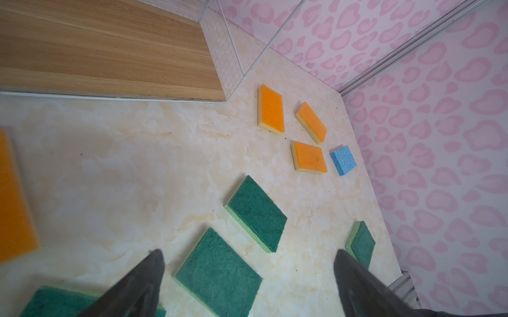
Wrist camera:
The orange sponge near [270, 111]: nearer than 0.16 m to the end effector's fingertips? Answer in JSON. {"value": false}
